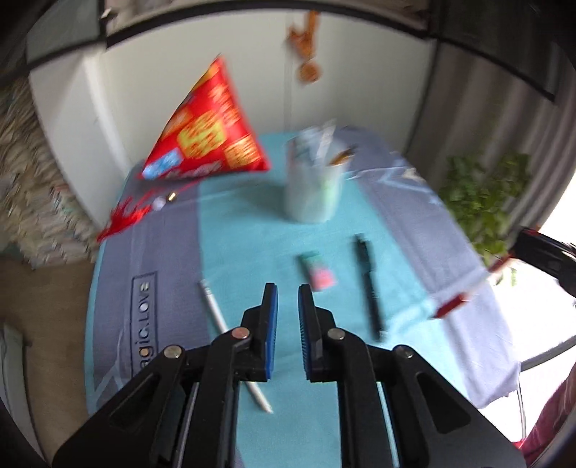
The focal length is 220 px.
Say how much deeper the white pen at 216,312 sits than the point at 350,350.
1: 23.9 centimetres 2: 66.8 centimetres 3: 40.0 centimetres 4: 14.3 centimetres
4
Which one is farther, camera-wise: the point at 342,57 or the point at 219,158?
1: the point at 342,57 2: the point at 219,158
1
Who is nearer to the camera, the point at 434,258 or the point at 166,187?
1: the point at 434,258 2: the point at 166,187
1
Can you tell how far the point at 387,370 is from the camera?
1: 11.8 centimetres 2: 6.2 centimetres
2
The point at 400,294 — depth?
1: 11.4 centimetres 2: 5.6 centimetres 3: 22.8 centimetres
3
